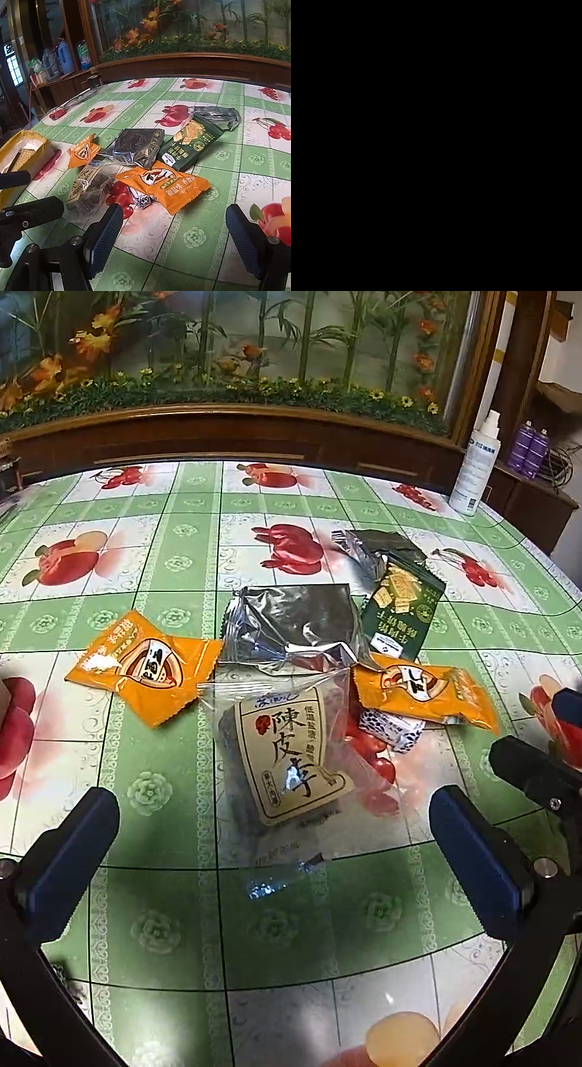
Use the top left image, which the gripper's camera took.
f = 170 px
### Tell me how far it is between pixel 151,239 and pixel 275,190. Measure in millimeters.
about 155 mm

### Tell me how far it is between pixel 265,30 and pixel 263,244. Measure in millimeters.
about 1269 mm

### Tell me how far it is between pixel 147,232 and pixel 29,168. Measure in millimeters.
about 252 mm

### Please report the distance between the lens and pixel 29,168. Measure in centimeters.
about 26.7 cm

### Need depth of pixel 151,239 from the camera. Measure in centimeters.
about 15.2 cm

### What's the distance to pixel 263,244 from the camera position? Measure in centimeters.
about 5.7 cm

